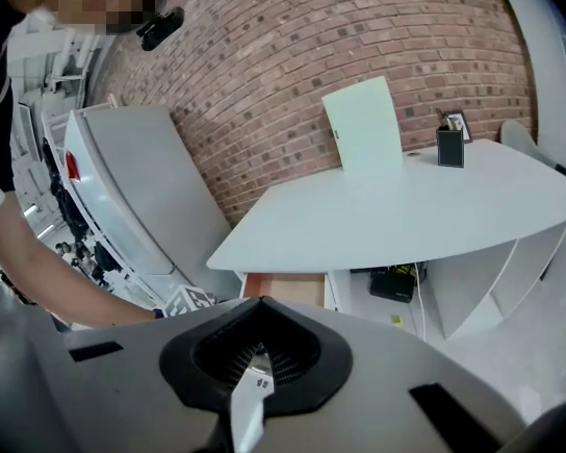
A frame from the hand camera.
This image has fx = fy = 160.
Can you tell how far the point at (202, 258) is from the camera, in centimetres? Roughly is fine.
approx. 81 centimetres
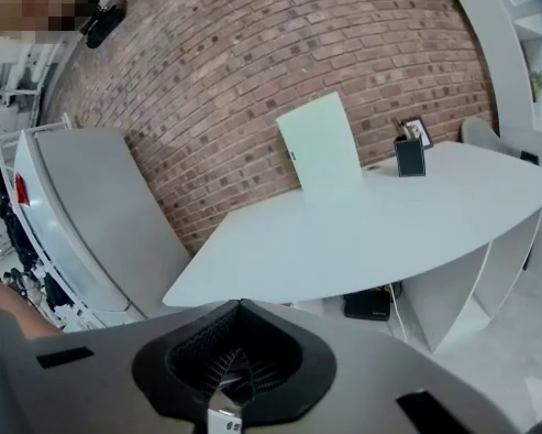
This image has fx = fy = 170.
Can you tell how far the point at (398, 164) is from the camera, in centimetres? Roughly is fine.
approx. 49 centimetres
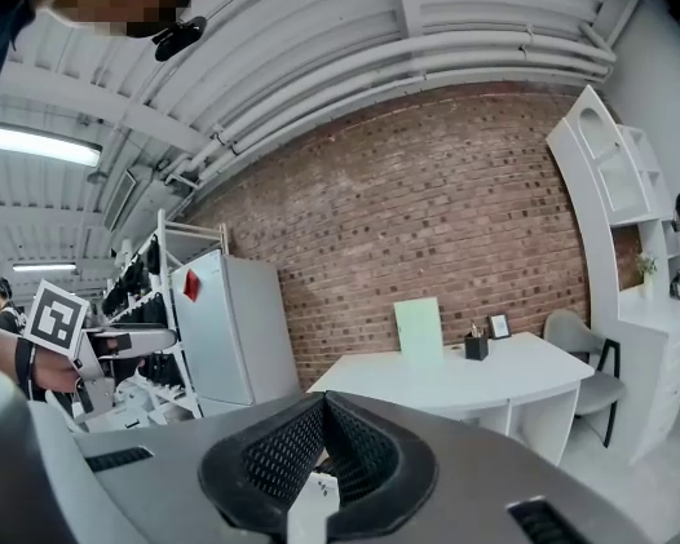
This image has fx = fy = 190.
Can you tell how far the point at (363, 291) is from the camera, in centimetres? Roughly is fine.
approx. 128 centimetres
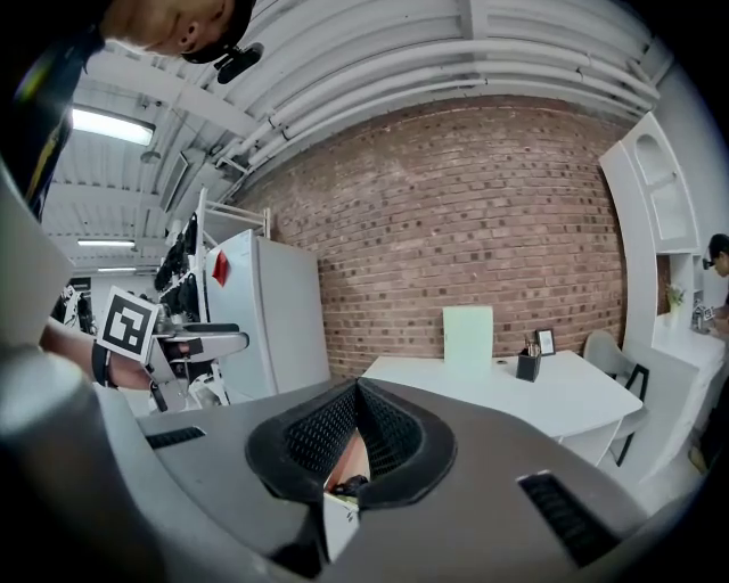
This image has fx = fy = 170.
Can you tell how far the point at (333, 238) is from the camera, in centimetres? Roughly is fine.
approx. 119 centimetres
